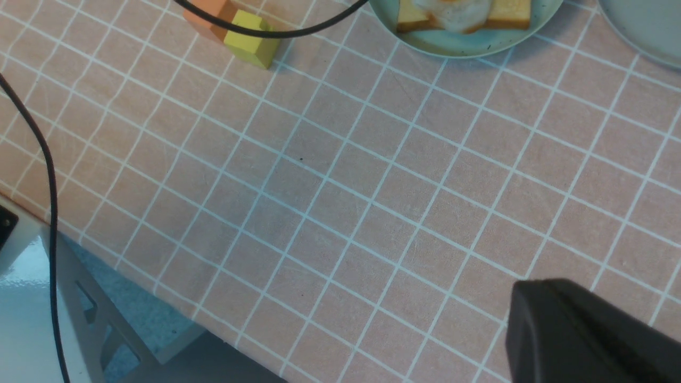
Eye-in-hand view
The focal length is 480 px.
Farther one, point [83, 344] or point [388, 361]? point [83, 344]
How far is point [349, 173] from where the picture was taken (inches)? 17.4in
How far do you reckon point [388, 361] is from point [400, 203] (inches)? 5.3in
